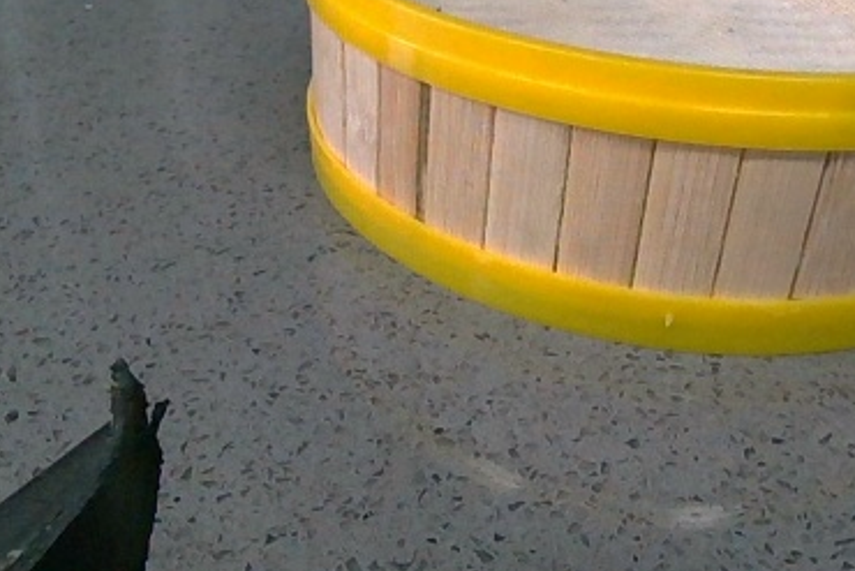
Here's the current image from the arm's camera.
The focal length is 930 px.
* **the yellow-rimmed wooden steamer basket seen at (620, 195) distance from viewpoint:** 197 millimetres.
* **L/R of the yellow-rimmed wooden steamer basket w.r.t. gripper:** Right.
